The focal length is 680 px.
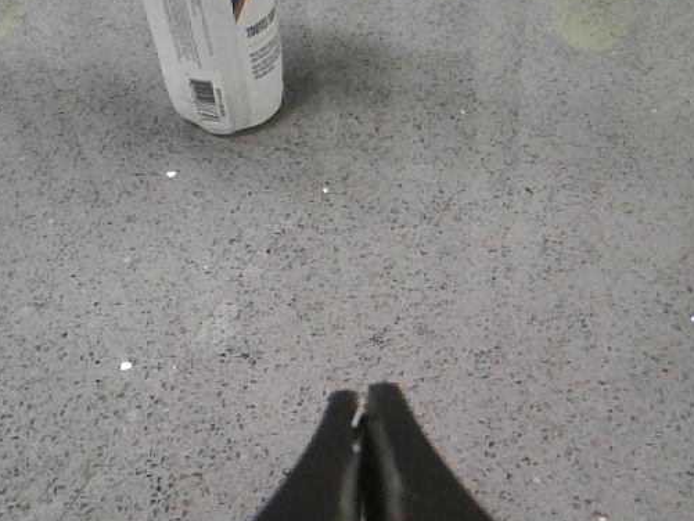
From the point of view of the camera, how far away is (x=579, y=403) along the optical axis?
0.303m

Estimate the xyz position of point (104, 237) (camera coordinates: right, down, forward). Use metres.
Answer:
(-0.134, -0.013, 0.382)

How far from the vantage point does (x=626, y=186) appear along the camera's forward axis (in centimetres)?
38.9

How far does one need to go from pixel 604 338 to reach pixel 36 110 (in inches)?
15.00

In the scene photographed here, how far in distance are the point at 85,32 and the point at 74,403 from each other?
32.2cm

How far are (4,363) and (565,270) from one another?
0.919 ft

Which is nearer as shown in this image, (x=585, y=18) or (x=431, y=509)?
(x=431, y=509)

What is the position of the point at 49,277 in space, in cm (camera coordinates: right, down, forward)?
(-15.7, 0.9, 36.5)

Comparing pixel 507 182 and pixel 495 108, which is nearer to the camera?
pixel 507 182

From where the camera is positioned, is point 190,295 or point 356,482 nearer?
point 356,482

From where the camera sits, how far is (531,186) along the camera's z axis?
0.393m

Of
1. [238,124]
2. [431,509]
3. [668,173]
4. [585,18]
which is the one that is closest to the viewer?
[431,509]

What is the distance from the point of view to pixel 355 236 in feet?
1.227

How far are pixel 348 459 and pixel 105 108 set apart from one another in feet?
1.383

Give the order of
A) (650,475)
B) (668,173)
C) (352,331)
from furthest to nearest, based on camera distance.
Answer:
(668,173)
(352,331)
(650,475)

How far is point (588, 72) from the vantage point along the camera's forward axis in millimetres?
462

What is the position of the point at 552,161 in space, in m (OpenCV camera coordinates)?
(0.123, -0.059, 0.406)

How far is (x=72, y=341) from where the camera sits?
1.110 ft

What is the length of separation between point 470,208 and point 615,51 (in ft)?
0.626

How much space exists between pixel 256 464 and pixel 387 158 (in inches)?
7.96

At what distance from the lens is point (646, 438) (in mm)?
291

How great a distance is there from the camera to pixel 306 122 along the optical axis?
1.444 feet

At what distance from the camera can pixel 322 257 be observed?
0.366 meters
